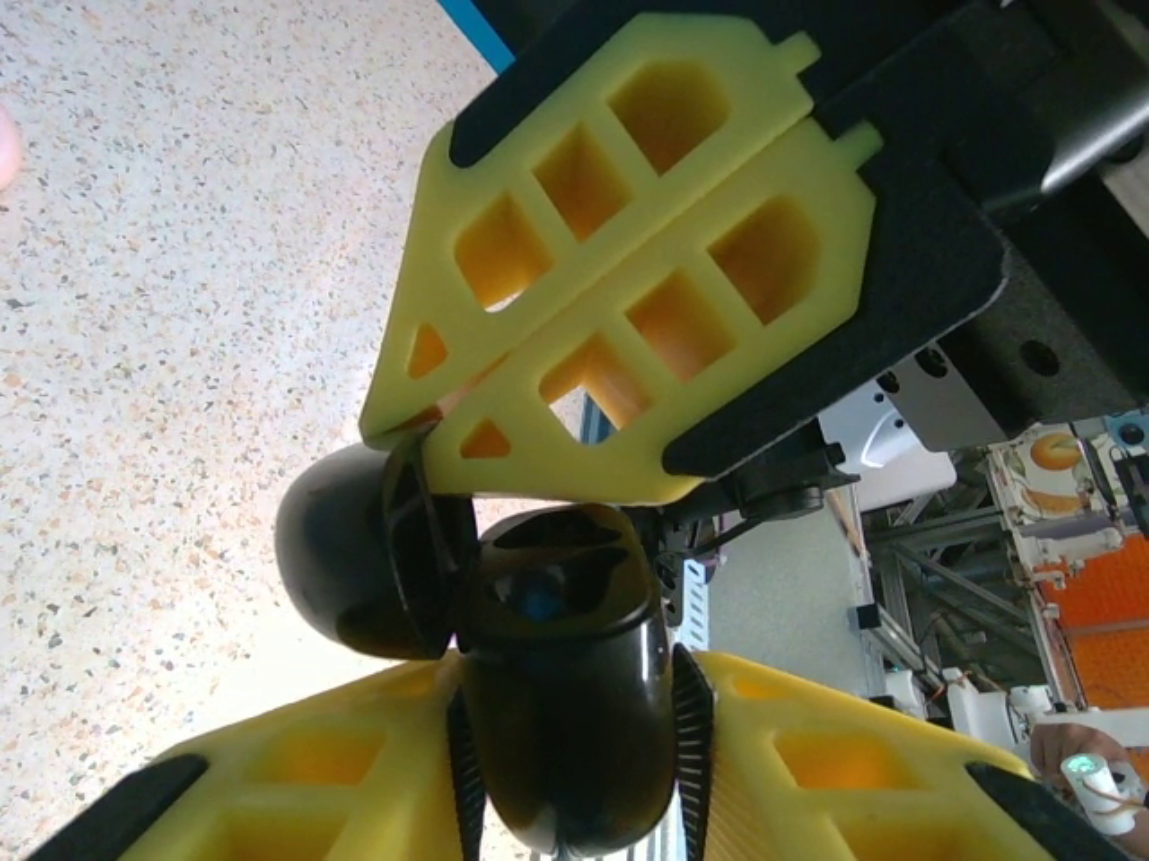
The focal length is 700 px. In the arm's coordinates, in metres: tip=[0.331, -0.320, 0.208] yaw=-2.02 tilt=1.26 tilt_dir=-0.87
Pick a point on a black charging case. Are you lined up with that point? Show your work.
Black charging case: at (571, 736)
Where the gripper would land, going straight down: (43, 779)
Gap right in the image ~ -0.016 m, after correcting for the viewing angle (in raw pixels, the point is right of the landing spot)
Gap up in the image ~ -0.009 m, after correcting for the viewing angle (in raw pixels, the point is above the landing spot)
Image right, in the arm's axes = (cos(yaw), sin(yaw)) = (cos(-2.02), sin(-2.02)) = (-0.434, -0.901)
Image up, in the arm's axes = (-sin(yaw), cos(yaw)) = (0.901, -0.434)
Move = gap right * image right + gap up * image up = -0.016 * (-0.434, -0.901) + (-0.009) * (0.901, -0.434) = (-0.001, 0.018) m
Goal = tip + move = (0.331, -0.320) + (-0.001, 0.018) = (0.330, -0.302) m
Distance to move = sqrt((-0.001)**2 + 0.018**2) = 0.018 m
Lined up (within 0.02 m)? 0.018 < 0.02, so yes
